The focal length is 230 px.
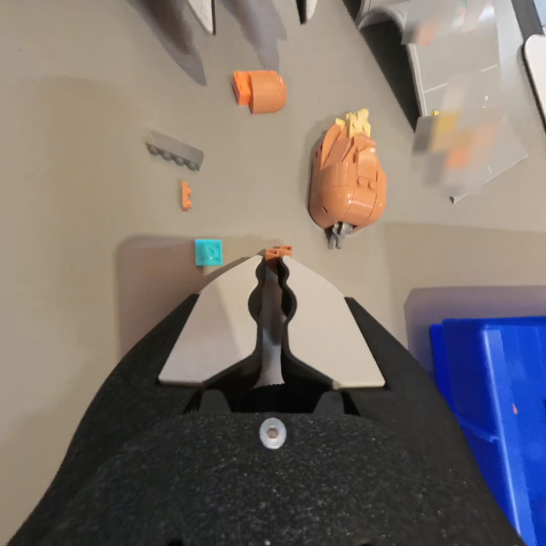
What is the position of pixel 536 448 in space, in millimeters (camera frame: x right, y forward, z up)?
(218, 190, -146)

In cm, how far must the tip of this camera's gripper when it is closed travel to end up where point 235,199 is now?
5.0

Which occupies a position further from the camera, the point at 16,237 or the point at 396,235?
the point at 396,235

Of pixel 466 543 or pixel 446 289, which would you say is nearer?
pixel 466 543

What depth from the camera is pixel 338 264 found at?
0.558 feet

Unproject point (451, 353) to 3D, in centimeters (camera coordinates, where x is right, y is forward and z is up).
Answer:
(11.5, 14.7, -5.2)

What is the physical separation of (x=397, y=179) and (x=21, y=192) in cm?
25.5

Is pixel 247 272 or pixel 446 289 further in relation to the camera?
pixel 446 289

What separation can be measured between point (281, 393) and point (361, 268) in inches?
4.13

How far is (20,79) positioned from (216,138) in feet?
0.360

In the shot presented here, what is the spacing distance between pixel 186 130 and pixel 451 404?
260 millimetres

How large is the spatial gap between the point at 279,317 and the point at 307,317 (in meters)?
0.069

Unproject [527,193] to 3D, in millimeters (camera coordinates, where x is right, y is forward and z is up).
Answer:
(264, 238, 82)

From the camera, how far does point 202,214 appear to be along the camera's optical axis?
0.148 metres

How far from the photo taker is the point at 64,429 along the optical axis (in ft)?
0.379

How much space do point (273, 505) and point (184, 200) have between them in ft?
0.463

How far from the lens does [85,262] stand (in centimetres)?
12.8

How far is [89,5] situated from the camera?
0.146 meters

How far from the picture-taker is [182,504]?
40 millimetres

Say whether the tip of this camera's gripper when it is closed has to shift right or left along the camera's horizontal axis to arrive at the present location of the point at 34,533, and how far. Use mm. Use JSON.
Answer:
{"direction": "left", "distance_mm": 41}

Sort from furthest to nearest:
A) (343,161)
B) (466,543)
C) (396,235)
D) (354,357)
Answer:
(396,235) → (343,161) → (354,357) → (466,543)

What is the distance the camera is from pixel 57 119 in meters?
0.133

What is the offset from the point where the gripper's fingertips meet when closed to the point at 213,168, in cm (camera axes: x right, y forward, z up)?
(-4.0, 1.0, 6.2)

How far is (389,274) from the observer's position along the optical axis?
7.11 inches

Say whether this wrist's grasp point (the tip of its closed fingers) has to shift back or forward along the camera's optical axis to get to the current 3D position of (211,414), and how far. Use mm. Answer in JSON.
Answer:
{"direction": "back", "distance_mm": 89}

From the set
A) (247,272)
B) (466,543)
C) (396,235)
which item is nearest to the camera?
(466,543)

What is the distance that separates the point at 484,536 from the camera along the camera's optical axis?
38 mm
